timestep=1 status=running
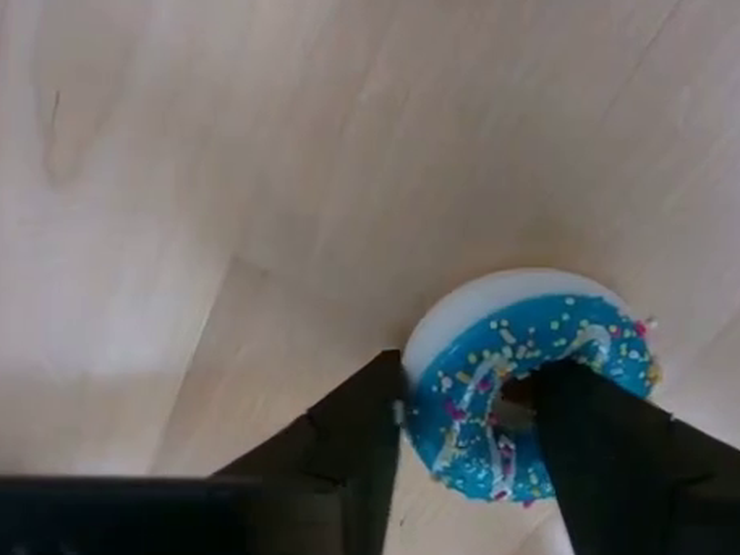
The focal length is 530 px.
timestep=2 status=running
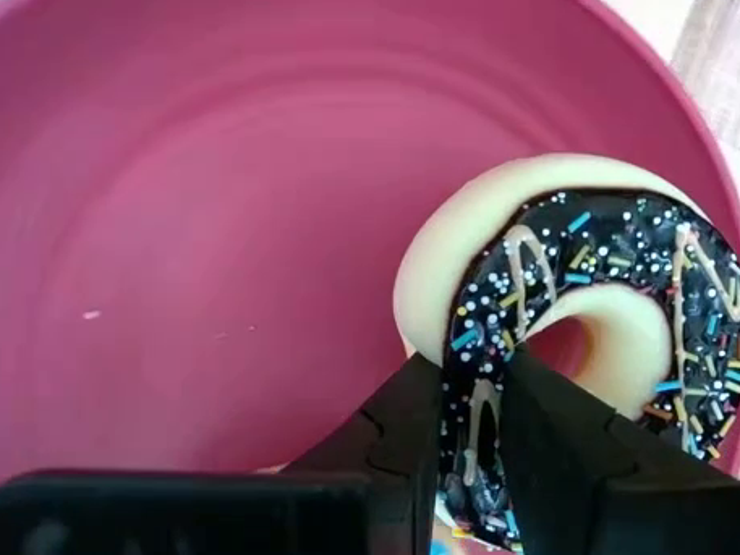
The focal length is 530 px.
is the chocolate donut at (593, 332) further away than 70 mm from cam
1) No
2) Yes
2
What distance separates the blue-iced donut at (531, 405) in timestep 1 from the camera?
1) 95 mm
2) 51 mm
1
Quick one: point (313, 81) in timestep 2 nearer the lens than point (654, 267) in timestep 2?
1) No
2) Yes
1
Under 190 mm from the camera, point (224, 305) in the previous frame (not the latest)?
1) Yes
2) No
1
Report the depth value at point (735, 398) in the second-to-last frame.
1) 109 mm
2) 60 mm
1
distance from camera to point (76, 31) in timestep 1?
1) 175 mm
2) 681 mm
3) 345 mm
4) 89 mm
4
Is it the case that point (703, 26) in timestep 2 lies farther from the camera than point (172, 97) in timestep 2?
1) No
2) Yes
2
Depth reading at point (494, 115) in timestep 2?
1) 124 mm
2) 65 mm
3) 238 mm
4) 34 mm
1
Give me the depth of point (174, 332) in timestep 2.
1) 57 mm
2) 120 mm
2
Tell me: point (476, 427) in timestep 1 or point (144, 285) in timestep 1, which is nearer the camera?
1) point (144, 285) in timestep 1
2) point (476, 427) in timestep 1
2
